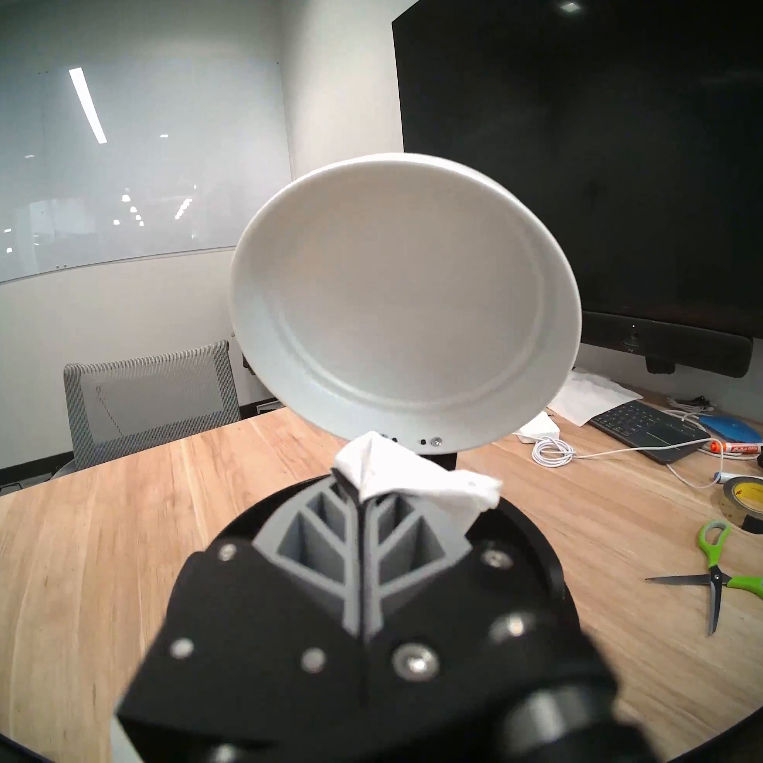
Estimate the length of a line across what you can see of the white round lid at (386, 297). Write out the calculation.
True size ~ 16.4 cm
Endpoints: (231, 267), (580, 335)
Size in pixels = sqrt((580 - 231)**2 + (335 - 267)**2) = 356 px
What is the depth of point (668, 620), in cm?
31.7
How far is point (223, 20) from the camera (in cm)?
198.9
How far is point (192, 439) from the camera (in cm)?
83.2
